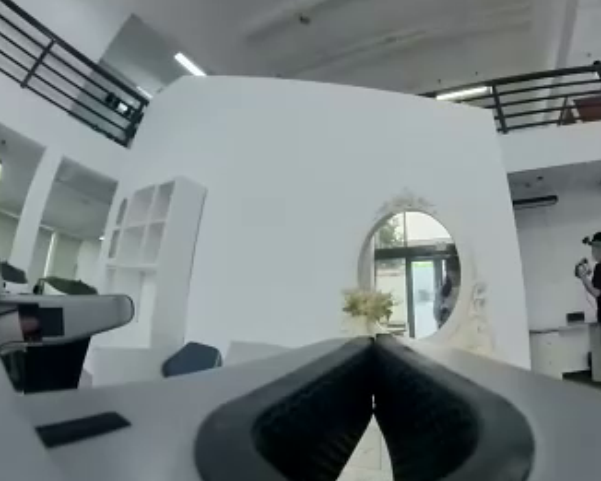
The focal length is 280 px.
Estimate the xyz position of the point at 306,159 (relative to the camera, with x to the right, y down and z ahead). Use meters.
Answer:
(0.027, -0.467, 1.582)

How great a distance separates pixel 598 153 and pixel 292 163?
9.337 feet

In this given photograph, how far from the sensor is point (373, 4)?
146.62 inches

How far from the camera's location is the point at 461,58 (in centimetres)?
424.2

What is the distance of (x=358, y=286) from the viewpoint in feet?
3.996

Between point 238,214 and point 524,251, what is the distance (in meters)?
3.468

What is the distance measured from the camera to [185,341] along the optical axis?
1.838 meters

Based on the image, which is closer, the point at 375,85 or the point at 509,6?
the point at 509,6

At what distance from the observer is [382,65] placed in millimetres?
4921

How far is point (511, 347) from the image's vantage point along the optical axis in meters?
0.828

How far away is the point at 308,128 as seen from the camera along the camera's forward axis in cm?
164.2

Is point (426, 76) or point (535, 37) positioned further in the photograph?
point (426, 76)

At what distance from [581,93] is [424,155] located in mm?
2853

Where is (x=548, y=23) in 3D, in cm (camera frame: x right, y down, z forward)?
(377.7, -346.5, 245.4)

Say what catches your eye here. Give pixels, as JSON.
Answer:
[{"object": "round mirror", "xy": [415, 264]}]

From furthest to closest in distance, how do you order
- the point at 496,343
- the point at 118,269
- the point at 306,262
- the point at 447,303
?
the point at 118,269
the point at 306,262
the point at 447,303
the point at 496,343

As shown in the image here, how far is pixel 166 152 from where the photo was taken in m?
2.671

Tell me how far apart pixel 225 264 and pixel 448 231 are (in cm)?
130.2
